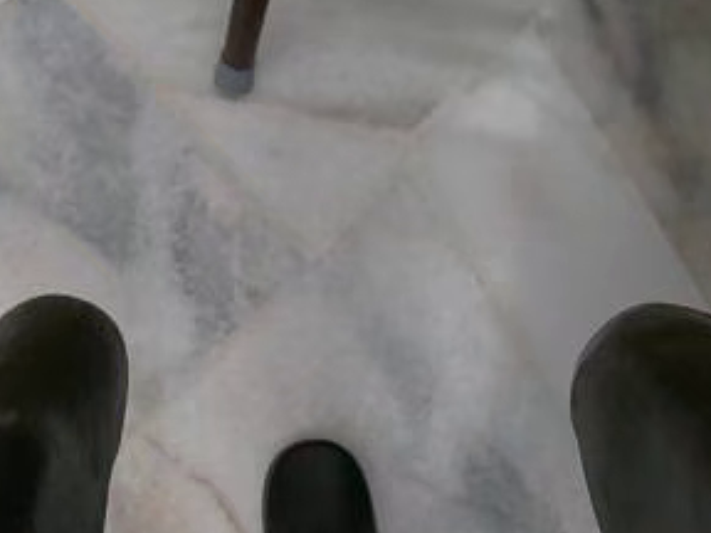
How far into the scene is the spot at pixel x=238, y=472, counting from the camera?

24.8 in

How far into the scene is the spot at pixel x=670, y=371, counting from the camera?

3.6 in

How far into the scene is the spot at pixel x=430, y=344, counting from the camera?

25.6 in

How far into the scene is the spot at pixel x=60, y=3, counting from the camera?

25.5 in

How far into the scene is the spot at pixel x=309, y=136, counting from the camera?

25.8 in

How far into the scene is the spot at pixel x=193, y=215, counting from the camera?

25.3 in

